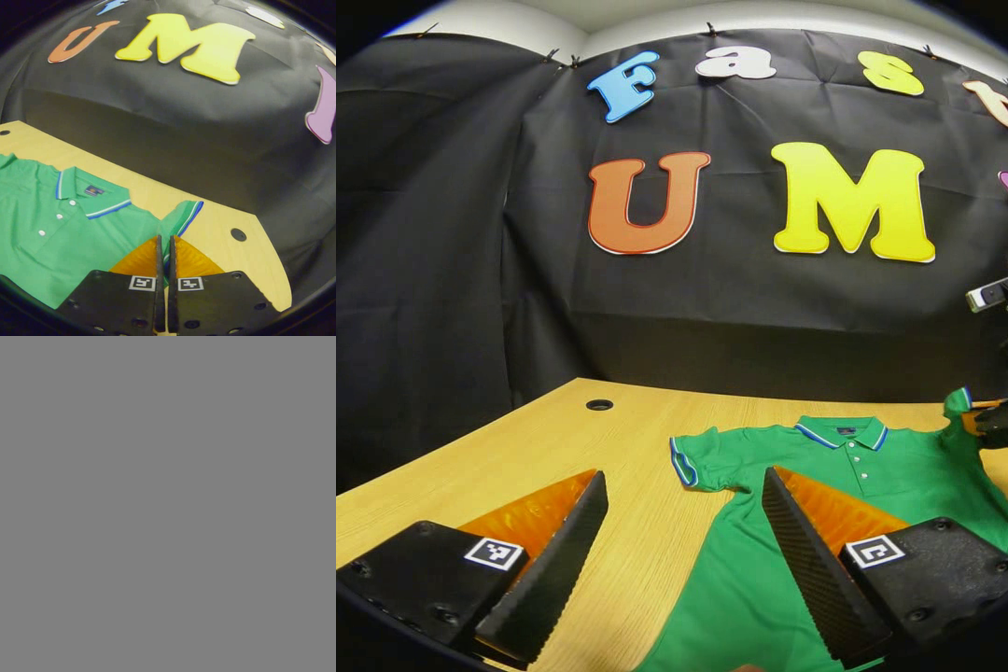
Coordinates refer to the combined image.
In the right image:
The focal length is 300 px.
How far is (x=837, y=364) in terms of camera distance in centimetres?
53.4

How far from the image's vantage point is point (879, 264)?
47.0 centimetres

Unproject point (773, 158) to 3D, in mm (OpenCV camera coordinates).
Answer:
(211, -440, 514)

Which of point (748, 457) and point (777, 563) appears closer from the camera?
point (777, 563)

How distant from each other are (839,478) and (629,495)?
0.27m

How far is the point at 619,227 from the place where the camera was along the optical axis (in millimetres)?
627

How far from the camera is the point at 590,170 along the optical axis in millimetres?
632

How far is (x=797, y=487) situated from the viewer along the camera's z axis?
11.4 cm

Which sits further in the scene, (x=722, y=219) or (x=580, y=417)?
(x=722, y=219)

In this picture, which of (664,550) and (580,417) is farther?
(580,417)

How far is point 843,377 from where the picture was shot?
1.756 ft

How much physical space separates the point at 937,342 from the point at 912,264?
0.654 feet

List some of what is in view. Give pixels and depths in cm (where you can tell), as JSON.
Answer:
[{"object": "small green peak", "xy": [957, 403]}, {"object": "light wooden table", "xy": [538, 448], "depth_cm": 40.0}]

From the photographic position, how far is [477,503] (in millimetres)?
256

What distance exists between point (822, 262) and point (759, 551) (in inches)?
21.69

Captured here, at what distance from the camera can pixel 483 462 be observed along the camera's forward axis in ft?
1.12

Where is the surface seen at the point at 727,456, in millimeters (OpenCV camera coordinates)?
(75, 191, 380)

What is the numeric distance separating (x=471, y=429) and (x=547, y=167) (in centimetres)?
79.6
